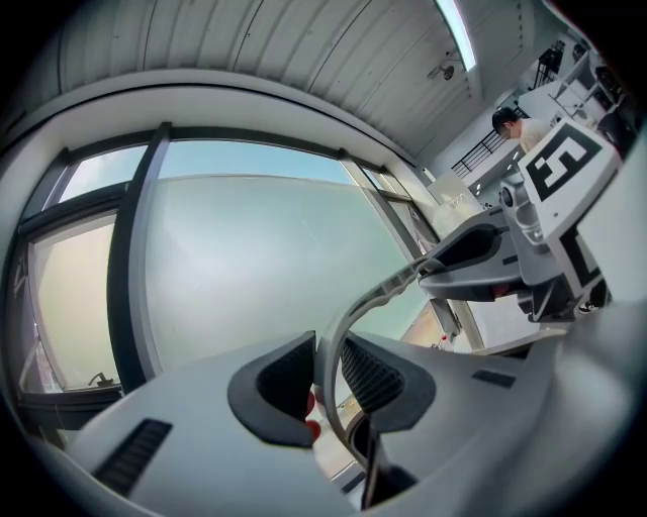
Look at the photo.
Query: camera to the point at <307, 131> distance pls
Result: Roughly 121.0 centimeters.
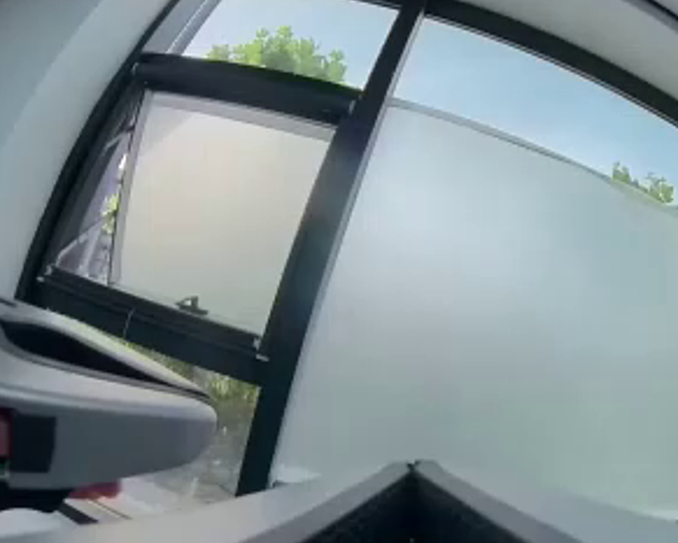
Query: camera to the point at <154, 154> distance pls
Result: Roughly 129.0 centimeters.
